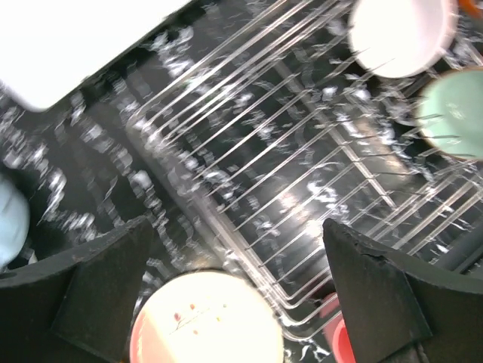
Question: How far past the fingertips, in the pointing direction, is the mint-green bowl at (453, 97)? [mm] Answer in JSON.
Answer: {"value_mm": 270}

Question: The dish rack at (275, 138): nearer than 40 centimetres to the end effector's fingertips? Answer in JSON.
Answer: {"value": true}

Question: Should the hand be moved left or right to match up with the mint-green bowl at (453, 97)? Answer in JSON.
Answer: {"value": "right"}

